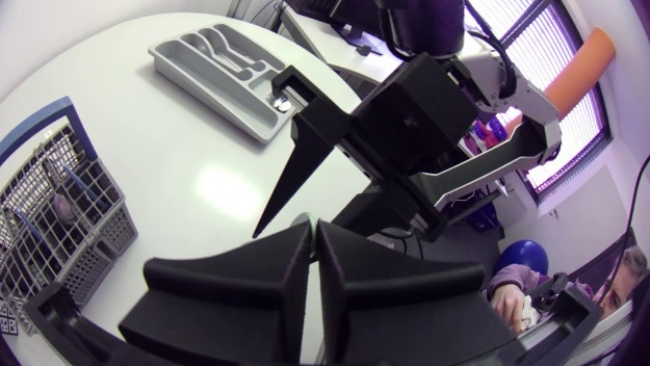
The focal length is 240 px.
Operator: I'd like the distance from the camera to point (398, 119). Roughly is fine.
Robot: Approx. 0.12 m
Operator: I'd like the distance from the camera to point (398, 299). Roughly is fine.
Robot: Approx. 0.04 m
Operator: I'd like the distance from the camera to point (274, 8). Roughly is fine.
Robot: Approx. 1.19 m
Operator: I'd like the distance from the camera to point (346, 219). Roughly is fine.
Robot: Approx. 0.15 m
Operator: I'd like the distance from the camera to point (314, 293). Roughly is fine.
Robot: Approx. 0.36 m
